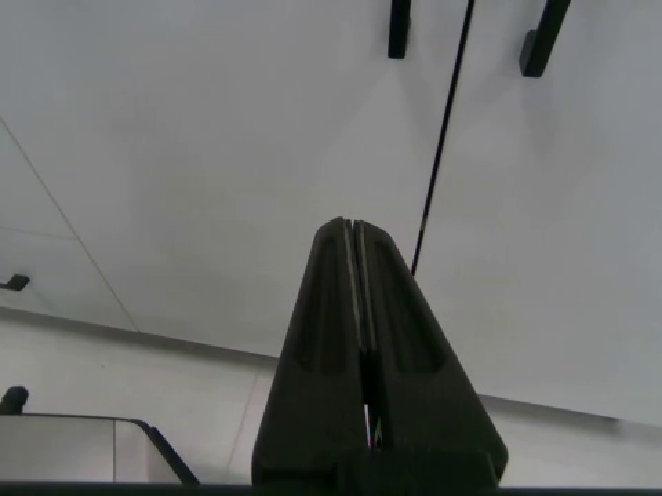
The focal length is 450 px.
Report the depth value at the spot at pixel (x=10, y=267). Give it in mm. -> Depth: 591mm.
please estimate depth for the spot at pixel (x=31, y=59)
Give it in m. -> 0.312m from the camera.
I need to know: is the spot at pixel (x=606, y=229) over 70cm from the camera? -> nope
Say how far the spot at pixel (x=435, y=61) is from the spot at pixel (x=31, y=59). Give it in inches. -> Estimated: 11.0in.
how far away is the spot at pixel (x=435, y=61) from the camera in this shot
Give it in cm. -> The camera is 26.7cm from the spot at pixel (x=435, y=61).
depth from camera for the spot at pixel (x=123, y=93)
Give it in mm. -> Around 322mm.
